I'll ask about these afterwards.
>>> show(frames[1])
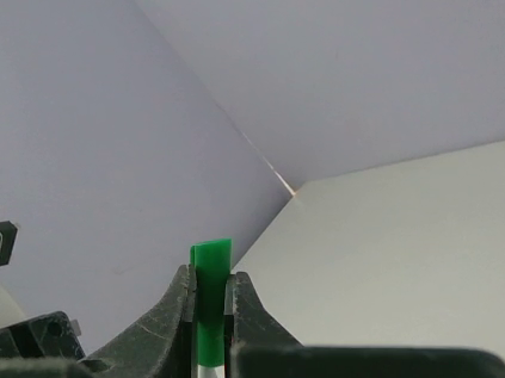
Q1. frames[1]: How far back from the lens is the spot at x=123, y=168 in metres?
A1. 0.855 metres

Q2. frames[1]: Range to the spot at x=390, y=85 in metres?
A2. 0.702 metres

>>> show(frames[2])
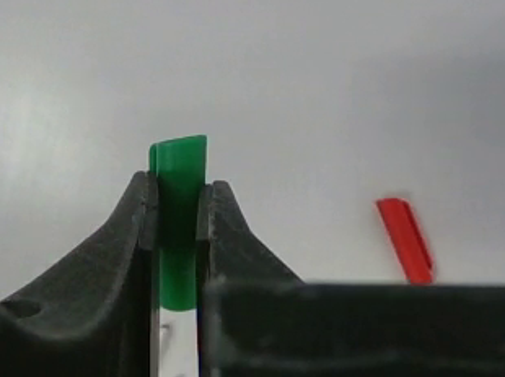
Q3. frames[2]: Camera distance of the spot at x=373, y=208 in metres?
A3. 0.306 metres

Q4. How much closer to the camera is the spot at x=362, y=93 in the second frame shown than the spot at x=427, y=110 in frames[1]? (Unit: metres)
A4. 0.374 metres

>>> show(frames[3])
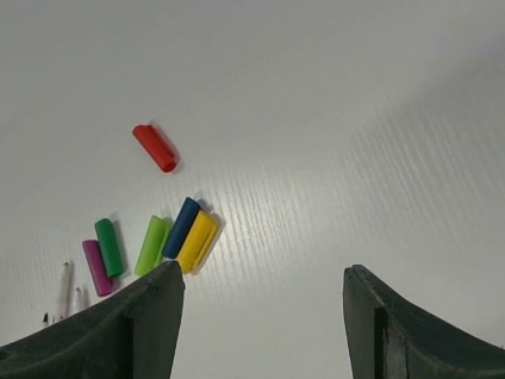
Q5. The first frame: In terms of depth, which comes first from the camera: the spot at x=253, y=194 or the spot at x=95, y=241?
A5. the spot at x=95, y=241

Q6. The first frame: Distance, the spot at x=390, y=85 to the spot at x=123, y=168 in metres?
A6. 0.477 metres

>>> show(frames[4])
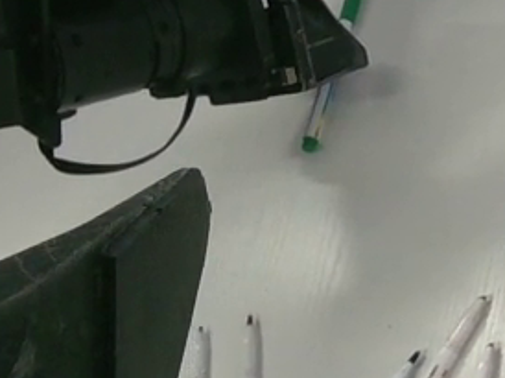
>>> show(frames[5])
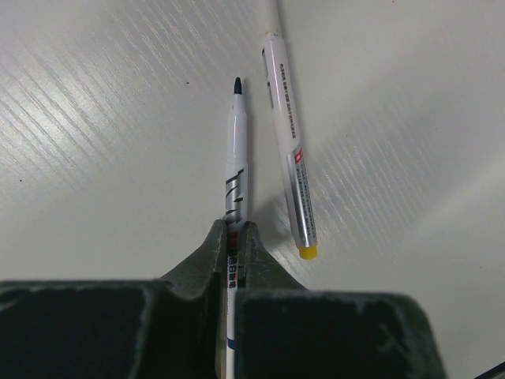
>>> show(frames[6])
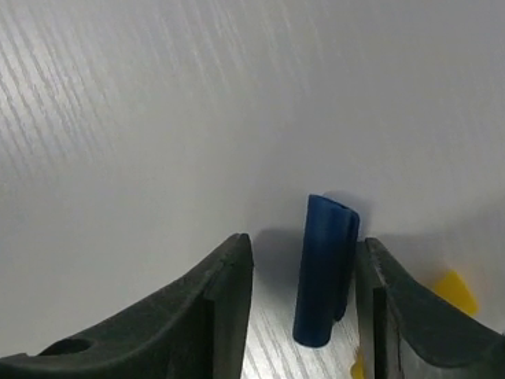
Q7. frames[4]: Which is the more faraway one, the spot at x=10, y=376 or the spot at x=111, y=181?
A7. the spot at x=111, y=181

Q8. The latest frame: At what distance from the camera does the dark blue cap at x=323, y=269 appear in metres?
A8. 0.145 metres

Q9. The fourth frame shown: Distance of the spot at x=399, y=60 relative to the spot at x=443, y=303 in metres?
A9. 0.168 metres

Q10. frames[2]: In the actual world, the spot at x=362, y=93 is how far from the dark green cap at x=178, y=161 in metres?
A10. 0.193 metres

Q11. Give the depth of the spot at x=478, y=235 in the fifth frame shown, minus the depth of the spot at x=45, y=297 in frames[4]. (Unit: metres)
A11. 0.066 metres

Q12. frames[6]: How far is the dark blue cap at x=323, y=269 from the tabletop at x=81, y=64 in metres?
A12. 0.087 metres

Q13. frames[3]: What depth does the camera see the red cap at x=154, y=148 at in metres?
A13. 0.327 metres

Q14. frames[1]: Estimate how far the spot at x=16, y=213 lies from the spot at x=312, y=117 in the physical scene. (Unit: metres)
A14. 0.527 metres

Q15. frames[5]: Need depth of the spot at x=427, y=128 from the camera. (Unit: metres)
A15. 0.143 metres

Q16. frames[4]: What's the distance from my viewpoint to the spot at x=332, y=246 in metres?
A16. 0.431 metres

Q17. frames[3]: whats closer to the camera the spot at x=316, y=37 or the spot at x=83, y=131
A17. the spot at x=316, y=37

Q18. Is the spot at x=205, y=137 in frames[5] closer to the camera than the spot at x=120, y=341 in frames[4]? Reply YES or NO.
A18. NO

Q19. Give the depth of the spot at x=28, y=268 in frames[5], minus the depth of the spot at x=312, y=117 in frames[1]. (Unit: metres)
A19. -0.701 metres

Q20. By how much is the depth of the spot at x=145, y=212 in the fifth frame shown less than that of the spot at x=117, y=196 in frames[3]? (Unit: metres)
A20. 0.205 metres

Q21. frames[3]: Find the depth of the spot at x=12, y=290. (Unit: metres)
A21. 0.393 metres

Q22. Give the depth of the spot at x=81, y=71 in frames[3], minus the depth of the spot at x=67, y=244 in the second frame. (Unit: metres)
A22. 0.065 metres

